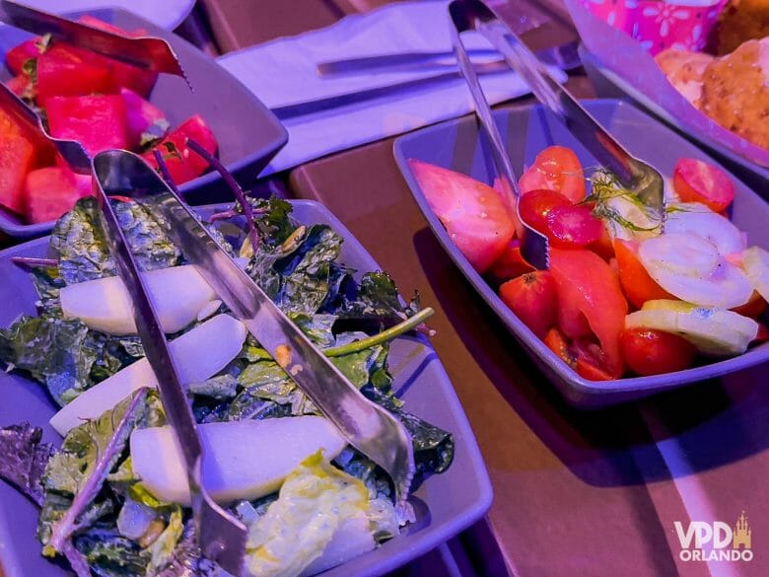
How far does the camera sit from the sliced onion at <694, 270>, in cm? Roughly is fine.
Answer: 39 centimetres
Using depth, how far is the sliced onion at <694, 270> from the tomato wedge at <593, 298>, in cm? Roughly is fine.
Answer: 4 centimetres
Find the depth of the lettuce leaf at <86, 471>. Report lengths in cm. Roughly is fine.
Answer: 33 centimetres
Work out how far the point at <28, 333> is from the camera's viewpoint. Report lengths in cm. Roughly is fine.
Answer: 36 centimetres
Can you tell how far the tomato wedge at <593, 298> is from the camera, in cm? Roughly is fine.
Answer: 39 centimetres
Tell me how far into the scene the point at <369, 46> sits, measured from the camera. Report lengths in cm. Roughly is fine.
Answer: 57 centimetres
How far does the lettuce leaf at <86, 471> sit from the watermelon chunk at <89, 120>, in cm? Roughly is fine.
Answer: 20 centimetres
